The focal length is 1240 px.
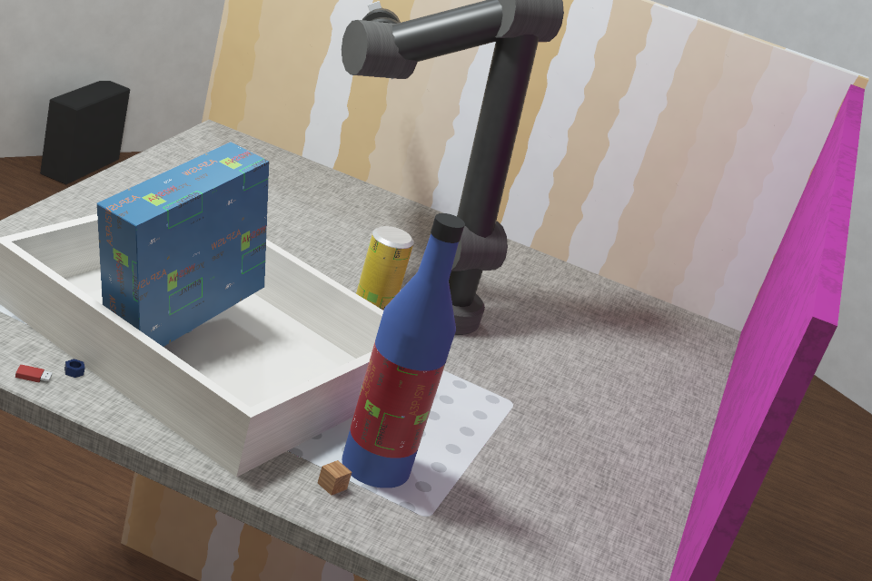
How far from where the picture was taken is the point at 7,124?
377.8 cm

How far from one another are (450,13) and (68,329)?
582 mm

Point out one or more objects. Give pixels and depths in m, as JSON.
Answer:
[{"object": "box", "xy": [185, 242], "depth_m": 1.340}, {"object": "plug", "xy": [33, 373], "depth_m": 1.307}]

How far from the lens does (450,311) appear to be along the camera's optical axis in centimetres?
123.8

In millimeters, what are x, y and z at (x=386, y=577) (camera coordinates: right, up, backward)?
(-48, -280, -1207)

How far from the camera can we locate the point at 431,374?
1.249m

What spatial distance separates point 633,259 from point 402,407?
74.8 centimetres

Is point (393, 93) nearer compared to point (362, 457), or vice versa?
point (362, 457)

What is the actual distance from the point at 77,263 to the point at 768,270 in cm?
98.4

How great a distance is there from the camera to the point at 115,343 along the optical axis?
131.4cm

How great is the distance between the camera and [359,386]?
138.3 cm

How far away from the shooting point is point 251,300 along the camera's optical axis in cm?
156.8

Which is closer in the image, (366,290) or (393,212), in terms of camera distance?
(366,290)

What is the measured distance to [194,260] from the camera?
1366 millimetres

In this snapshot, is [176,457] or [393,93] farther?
[393,93]

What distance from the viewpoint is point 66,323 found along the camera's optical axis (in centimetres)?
135.4

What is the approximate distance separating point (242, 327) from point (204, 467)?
0.929 ft

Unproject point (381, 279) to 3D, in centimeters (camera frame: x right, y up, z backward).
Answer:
(-6.7, 1.4, -153.8)
